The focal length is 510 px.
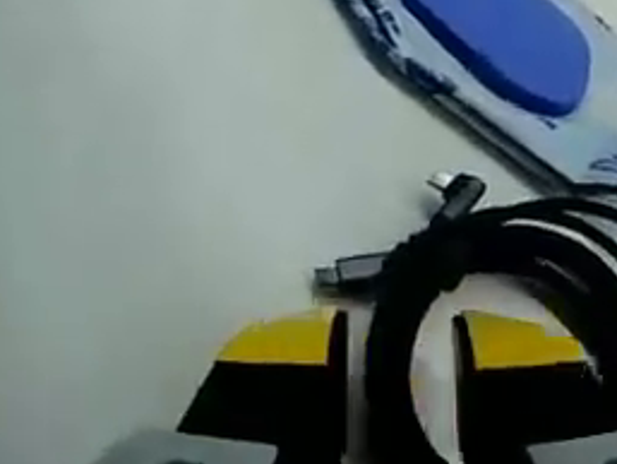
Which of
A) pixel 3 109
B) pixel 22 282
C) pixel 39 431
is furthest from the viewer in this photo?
pixel 3 109

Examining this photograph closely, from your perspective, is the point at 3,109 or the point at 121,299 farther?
the point at 3,109

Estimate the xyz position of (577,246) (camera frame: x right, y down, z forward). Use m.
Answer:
(0.085, 0.008, 0.148)

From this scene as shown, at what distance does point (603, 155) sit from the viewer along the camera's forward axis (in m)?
0.178

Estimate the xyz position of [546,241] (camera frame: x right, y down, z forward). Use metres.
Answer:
(0.074, 0.006, 0.149)

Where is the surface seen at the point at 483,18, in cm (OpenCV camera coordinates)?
(8.3, -10.1, 21.7)

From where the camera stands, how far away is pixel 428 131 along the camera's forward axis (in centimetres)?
18.9

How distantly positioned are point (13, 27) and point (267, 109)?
5.19 inches

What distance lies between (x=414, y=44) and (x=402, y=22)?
15mm

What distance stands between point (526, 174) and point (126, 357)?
0.154m

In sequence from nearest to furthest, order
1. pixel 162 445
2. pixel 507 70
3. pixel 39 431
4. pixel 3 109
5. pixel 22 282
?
pixel 162 445, pixel 39 431, pixel 22 282, pixel 3 109, pixel 507 70

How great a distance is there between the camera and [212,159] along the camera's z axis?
0.562 feet

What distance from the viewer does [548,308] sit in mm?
152

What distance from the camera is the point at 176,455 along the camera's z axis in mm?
70

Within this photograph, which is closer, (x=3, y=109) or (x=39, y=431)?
(x=39, y=431)

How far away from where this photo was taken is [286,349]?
10.1 centimetres

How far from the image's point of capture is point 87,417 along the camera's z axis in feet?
0.401

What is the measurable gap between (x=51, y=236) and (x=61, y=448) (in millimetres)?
65

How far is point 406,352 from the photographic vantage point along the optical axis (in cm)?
12.4

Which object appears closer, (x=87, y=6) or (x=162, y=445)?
(x=162, y=445)

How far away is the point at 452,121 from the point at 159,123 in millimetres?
114

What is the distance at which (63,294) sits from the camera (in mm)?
139
